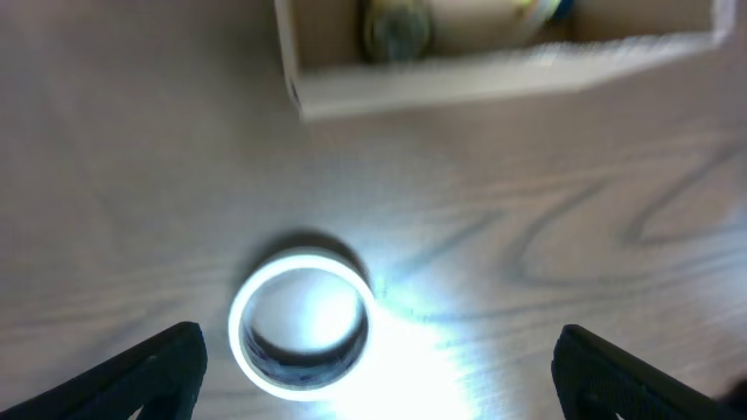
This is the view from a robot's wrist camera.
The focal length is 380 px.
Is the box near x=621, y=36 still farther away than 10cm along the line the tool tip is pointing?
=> yes
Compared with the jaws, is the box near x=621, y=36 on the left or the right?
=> right
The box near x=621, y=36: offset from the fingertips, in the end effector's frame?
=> right by 13.7cm, up by 6.7cm, forward by 16.1cm
